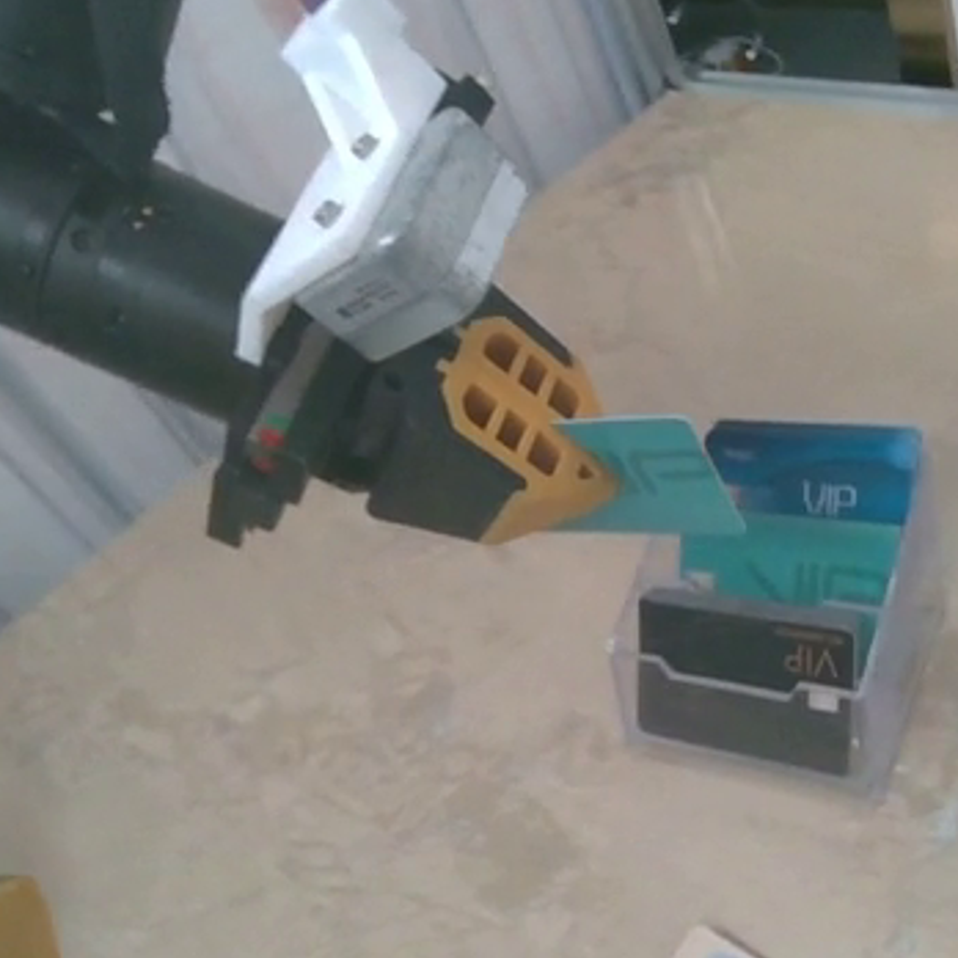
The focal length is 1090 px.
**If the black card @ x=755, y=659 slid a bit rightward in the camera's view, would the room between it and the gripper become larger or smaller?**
Larger

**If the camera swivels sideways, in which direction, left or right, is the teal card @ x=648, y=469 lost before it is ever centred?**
Left

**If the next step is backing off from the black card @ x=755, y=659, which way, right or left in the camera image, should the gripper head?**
Left

